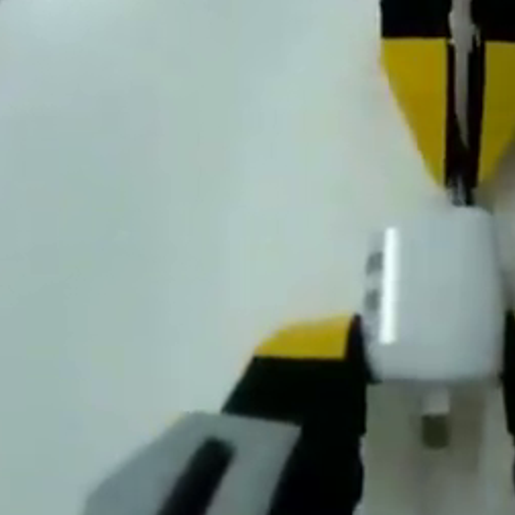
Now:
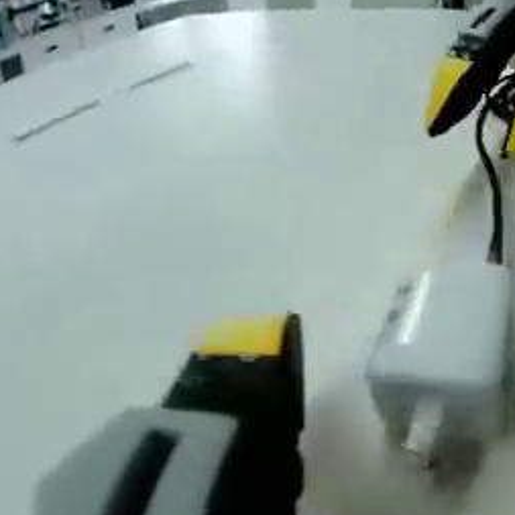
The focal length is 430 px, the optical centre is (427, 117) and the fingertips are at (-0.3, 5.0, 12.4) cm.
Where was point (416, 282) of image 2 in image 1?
[383, 247]
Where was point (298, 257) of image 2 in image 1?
[229, 171]
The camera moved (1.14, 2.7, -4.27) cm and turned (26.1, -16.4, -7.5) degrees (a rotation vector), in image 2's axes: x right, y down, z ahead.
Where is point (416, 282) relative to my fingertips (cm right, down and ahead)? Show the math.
Same point in image 1: (383, 247)
Lens distortion: small
Corrected for the turn = (383, 247) rotated by (-26.1, 16.4, 7.5) degrees = (477, 519)
Parallax in y = 519 − 282 = 237 px
Pixels from centre = 519 − 117 = 402 px
Depth = (focal length × move down − pixels from centre × move ahead) ÷ parallax = (430 × 2.7 − 402 × (-4.27)) ÷ 237 = (1161 − (-1716.54)) ÷ 237 = 2877.54 ÷ 237 = 12.1 cm
Right of the camera ≈ -0.3 cm
Down from the camera ≈ 5.0 cm
Offset = (right, down, depth) − fingertips = (-0.3, 5.0, 12.1) − (-0.3, 5.0, 12.4) = (0.0, 0.0, -0.3) cm
If I closed now, would that point be between the fingertips? yes
